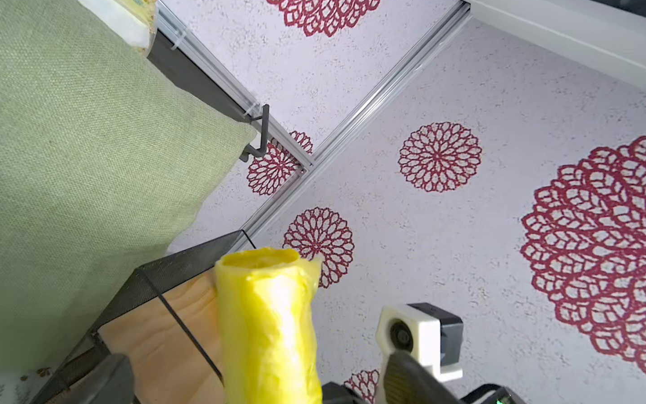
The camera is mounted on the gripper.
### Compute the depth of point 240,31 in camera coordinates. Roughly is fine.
around 51 cm

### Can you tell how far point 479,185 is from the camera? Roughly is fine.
around 74 cm

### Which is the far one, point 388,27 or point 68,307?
point 388,27

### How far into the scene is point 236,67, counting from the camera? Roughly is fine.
around 55 cm

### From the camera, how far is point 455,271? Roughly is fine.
around 71 cm

